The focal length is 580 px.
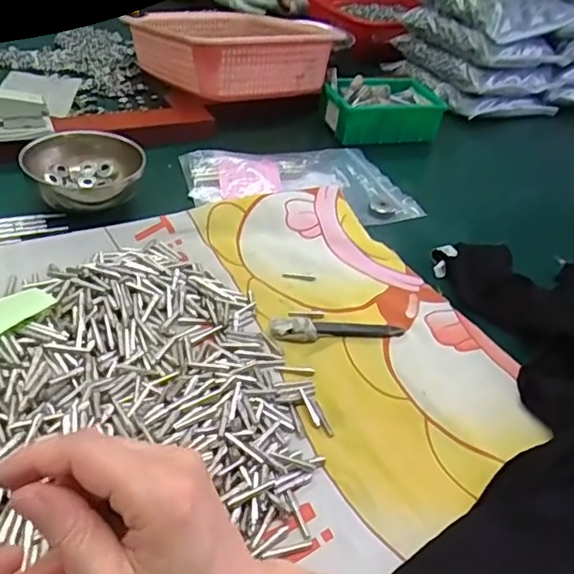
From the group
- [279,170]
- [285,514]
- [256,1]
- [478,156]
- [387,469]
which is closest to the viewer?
[285,514]

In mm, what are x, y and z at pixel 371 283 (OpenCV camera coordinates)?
(74, -3, 515)

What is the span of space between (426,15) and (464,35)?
0.078 metres

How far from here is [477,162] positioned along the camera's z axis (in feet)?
2.930

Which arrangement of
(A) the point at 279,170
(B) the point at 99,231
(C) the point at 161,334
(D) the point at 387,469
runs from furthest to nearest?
(A) the point at 279,170 > (B) the point at 99,231 > (C) the point at 161,334 > (D) the point at 387,469

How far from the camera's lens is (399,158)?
0.776 metres

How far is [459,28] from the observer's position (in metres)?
0.800

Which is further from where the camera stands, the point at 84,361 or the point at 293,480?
the point at 84,361

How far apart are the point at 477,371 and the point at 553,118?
58.7cm

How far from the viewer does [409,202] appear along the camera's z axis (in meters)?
0.635

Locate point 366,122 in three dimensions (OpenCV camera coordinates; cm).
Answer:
(9.6, -19.9, 70.7)

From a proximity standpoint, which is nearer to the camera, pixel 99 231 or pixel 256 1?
pixel 99 231

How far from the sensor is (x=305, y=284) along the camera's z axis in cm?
50.5

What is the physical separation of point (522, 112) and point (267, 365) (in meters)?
0.638

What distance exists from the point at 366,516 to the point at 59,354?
0.223 m

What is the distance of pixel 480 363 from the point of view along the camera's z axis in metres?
0.453

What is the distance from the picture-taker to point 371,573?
12.44 inches

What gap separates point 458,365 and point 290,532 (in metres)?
0.195

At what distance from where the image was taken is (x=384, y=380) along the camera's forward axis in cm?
42.5

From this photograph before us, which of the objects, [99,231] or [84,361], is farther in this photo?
[99,231]

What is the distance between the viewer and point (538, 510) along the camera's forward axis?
34.3cm

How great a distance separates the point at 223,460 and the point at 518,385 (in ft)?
0.745

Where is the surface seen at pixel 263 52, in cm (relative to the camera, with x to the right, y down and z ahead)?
(-2.7, -26.2, 65.2)
